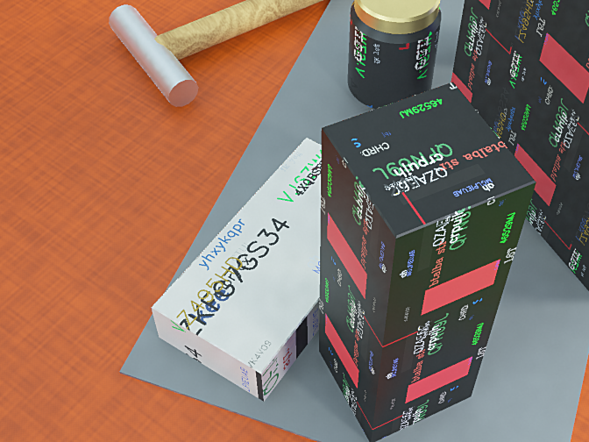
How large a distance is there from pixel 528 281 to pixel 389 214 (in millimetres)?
267

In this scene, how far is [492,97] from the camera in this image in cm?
63.9

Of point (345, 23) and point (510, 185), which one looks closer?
point (510, 185)

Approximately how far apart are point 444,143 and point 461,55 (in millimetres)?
257

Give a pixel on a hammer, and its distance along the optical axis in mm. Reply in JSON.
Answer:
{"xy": [191, 39], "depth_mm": 755}

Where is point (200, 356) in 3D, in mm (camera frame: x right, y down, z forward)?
(-61, 87, 583)

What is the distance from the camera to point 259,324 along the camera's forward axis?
1.850ft

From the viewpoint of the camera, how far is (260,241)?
60.3 cm

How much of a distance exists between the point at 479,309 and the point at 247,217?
197 millimetres

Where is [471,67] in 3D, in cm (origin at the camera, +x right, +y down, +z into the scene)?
(12.9, -11.2, 64.8)

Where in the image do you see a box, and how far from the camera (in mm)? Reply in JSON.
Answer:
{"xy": [414, 253], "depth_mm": 402}

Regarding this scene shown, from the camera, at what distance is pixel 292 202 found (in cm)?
62.4

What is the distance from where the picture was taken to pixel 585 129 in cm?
55.3

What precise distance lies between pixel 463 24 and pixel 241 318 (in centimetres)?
26.3

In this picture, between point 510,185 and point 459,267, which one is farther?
point 459,267

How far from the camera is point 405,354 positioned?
0.48 metres

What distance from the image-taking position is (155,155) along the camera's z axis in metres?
0.71

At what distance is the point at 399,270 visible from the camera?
1.338 ft
